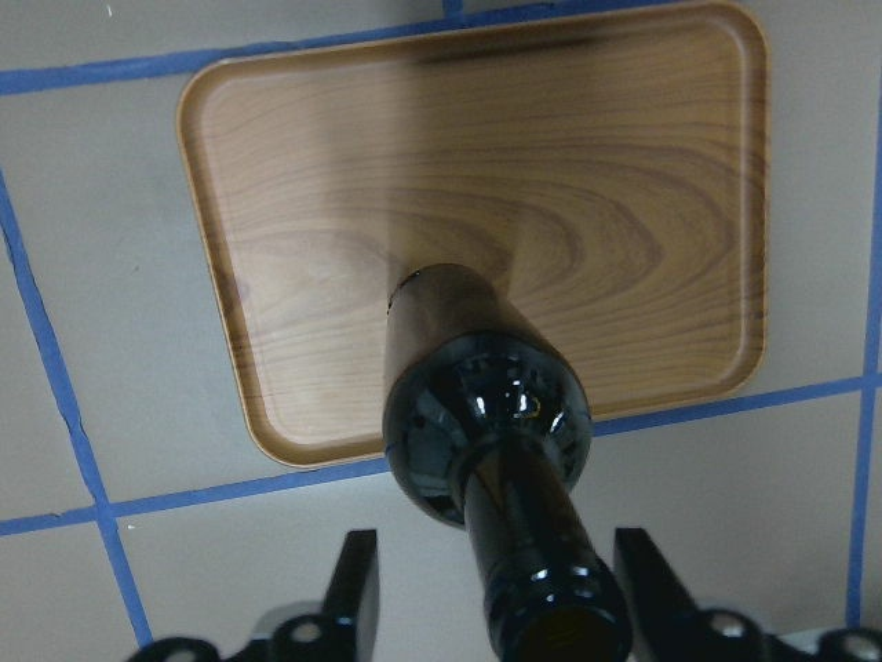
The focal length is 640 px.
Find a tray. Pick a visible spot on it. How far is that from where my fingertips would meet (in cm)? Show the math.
Where the fingertips would meet: pixel (494, 562), depth ≈ 16.0 cm
Tray: pixel (576, 159), depth ≈ 35.0 cm
Forward = object depth - fingertip depth = 35.0 - 16.0 = 19.0 cm
Right of the fingertips ≈ 5.9 cm
Down from the fingertips ≈ -15.2 cm
Total distance = √(forward² + right² + down²) = √(19.0² + 5.9² + (-15.2)²) = 25.0 cm
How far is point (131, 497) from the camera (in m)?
0.378
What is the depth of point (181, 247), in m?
0.341
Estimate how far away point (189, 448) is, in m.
0.374
